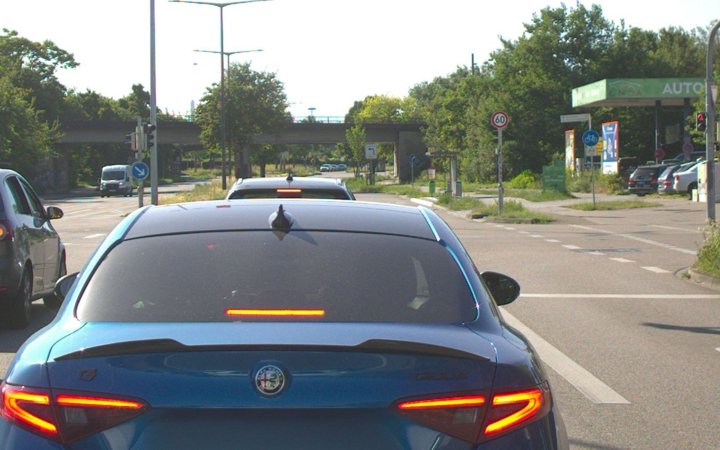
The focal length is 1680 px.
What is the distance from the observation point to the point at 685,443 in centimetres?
972

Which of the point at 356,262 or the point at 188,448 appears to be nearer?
the point at 188,448

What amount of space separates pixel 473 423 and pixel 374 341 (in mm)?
391

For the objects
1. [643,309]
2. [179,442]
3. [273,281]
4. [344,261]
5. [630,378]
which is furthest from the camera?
[643,309]

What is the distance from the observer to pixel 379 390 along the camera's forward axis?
4597 millimetres

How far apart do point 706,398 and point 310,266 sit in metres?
7.35

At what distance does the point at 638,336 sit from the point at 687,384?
3.71 meters

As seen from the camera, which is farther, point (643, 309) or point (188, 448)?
point (643, 309)

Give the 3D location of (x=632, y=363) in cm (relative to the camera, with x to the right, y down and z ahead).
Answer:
(225, 113, 1384)

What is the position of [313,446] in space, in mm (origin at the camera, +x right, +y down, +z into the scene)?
(-126, 603, 4602)

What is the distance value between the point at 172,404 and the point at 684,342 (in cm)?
1175

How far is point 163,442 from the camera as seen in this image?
459 cm

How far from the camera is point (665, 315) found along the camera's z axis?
18.7 m

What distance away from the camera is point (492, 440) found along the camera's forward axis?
15.2ft

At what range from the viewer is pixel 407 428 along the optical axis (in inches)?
182

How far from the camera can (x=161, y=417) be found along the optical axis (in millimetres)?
4555

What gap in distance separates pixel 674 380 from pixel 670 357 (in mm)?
1695

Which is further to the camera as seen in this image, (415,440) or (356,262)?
(356,262)

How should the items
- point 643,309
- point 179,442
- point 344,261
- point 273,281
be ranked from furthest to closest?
point 643,309 > point 344,261 > point 273,281 > point 179,442

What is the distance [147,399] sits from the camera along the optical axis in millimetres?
4594

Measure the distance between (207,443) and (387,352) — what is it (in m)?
0.63

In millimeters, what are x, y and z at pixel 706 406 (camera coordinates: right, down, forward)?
(2326, 1213, 11314)

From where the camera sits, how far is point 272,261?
4774 millimetres
